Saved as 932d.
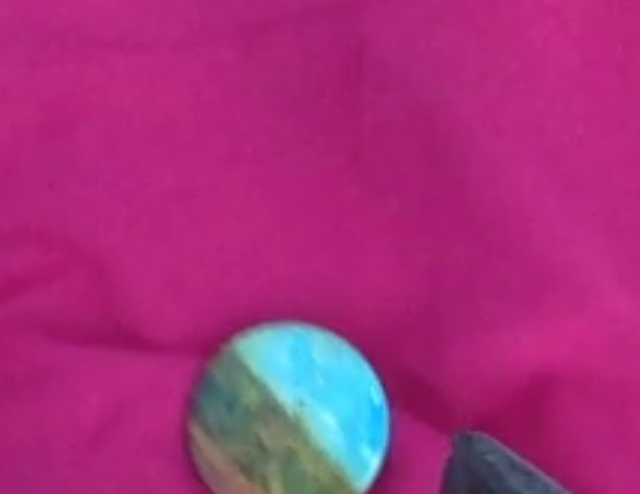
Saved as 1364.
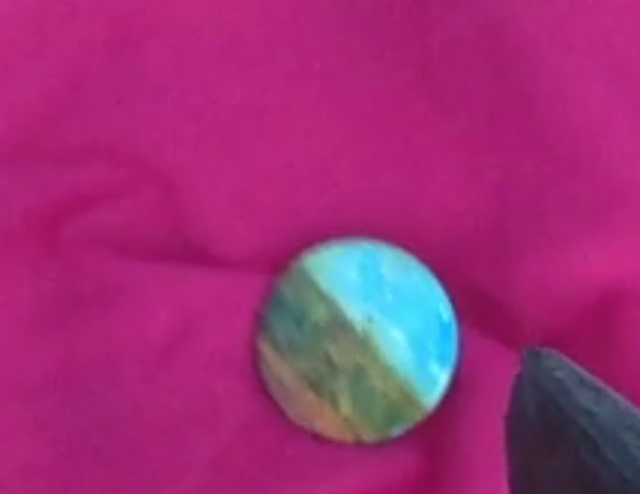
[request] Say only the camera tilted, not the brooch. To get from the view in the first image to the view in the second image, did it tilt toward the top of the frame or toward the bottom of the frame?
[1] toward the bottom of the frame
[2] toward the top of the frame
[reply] 1
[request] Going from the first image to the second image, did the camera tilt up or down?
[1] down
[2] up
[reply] 1
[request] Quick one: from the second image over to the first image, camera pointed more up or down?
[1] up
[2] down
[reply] 1
